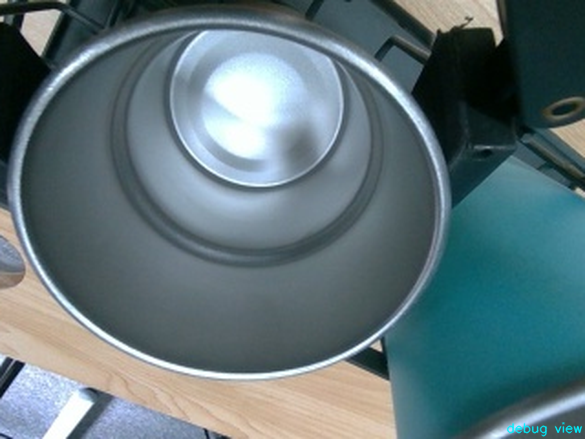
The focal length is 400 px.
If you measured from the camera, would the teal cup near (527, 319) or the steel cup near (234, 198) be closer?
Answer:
The teal cup, it seems.
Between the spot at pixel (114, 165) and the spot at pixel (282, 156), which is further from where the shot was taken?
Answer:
The spot at pixel (282, 156) is the more distant one.
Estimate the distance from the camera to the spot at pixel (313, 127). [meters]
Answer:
I'd estimate 0.127 metres.
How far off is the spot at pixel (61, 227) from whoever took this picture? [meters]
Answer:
Depth: 0.078 metres.
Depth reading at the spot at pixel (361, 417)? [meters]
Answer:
Estimated at 0.327 metres.
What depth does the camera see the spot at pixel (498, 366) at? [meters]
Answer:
Somewhere near 0.063 metres.
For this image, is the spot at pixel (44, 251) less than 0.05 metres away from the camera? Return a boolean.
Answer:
False
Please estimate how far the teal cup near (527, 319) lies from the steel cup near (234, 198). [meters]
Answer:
About 0.088 metres apart.
